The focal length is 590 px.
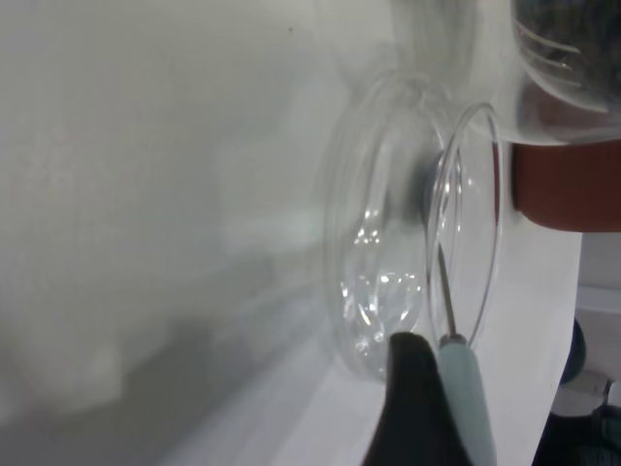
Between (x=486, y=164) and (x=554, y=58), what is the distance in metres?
0.11

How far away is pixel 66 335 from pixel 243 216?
4.2 centimetres

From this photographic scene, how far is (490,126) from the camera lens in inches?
10.94

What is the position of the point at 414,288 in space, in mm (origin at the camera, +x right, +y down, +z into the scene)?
(34, 17, 208)

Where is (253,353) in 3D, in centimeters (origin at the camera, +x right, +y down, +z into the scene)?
(-1.3, 2.4, 12.3)

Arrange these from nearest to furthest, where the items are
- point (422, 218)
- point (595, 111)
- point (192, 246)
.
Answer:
point (192, 246) < point (595, 111) < point (422, 218)

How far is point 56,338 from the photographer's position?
0.08 m

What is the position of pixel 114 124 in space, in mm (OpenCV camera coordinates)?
(-29, -16, 85)

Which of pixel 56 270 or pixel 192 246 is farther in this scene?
pixel 192 246

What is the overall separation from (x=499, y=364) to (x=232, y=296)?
11.77 inches

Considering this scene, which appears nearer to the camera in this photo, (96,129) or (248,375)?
(96,129)

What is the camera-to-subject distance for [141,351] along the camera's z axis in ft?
0.31

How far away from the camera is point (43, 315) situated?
78 mm

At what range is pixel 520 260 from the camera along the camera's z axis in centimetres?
40.0

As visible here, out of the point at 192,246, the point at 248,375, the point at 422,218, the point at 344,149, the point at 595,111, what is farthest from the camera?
the point at 422,218

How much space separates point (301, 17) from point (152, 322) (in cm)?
7.0

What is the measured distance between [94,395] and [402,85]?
12.7cm

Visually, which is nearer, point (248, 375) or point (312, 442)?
point (248, 375)

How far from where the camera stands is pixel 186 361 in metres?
0.10

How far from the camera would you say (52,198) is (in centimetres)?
7.8

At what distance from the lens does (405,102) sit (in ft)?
0.59

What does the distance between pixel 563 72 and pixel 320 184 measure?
0.276 ft

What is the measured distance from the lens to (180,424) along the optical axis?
0.11 m
